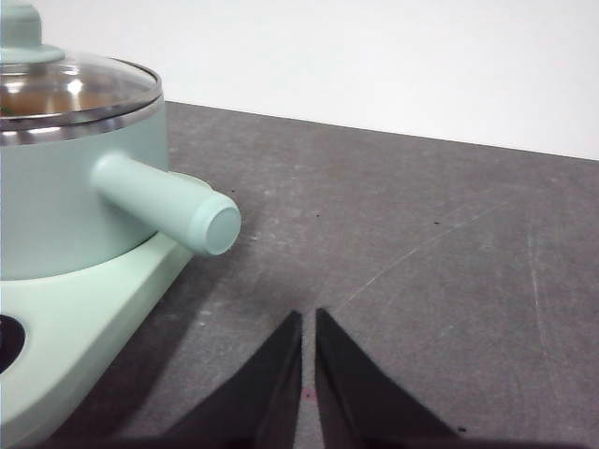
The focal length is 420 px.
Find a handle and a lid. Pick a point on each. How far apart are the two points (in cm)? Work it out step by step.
Handle: pixel (180, 205), depth ≈ 19.9 cm
Lid: pixel (51, 86), depth ≈ 25.4 cm
Offset in the image plane ≈ 11.9 cm
Depth offset = 25.4 - 19.9 = 5.5 cm
Total distance = √(offset in the image plane² + depth offset²) = √(11.9² + 5.5²) = 13.1 cm
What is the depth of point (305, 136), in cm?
65.8
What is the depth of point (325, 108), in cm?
71.4
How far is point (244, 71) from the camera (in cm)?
70.8
